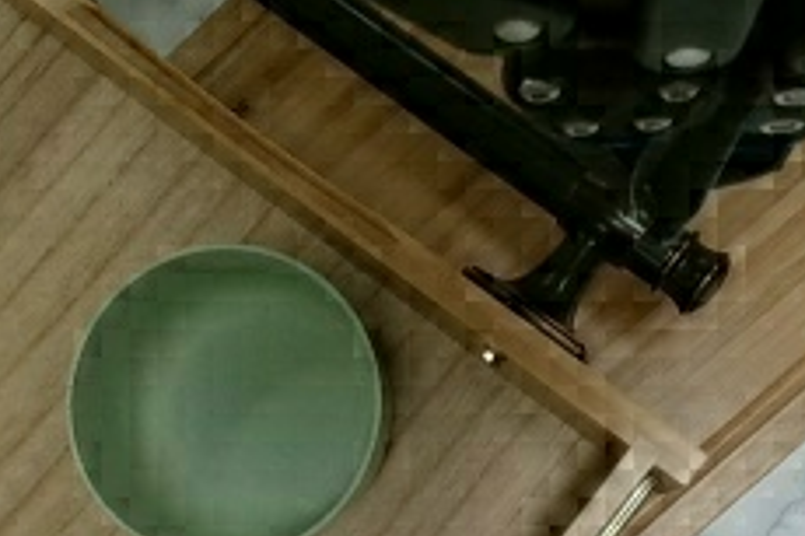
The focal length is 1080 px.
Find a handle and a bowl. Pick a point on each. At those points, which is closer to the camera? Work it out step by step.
Handle: at (505, 141), depth ≈ 36.7 cm
Bowl: at (222, 404), depth ≈ 41.9 cm
Depths: 36.7 < 41.9
Closer: handle
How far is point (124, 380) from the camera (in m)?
0.408
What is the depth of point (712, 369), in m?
0.424
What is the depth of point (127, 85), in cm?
41.8
